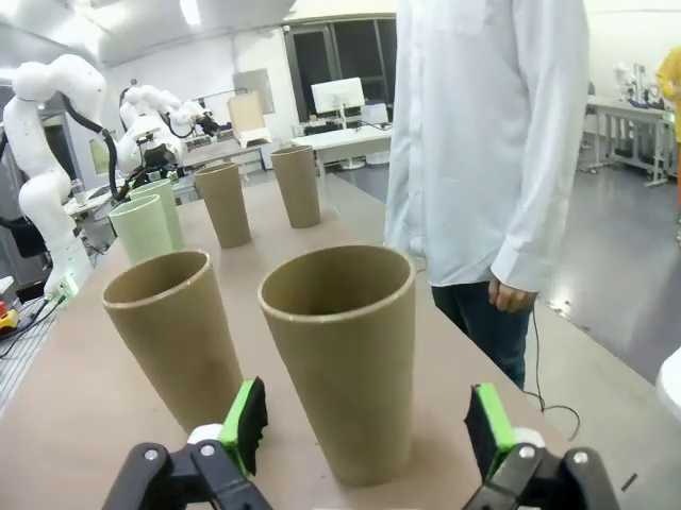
<question>Less than 140 cm from the camera: is that where pixel <264, 253> is? Answer yes or no.</question>
<answer>yes</answer>
<question>Less than 60 cm from the camera: is that where pixel <568, 379> is? Answer yes or no.</question>
<answer>no</answer>
<question>Less than 100 cm from the camera: is that where pixel <99, 209> is? Answer yes or no.</question>
<answer>no</answer>
<question>Less than 200 cm from the camera: is that where pixel <168, 22> is? Answer yes or no.</question>
<answer>no</answer>
<question>Less than 480 cm from the camera: is that where pixel <618, 243> is? Answer yes or no.</question>
<answer>yes</answer>
<question>Less than 66 cm from the camera: is that where pixel <282, 462> is? Answer yes or no.</question>
<answer>yes</answer>
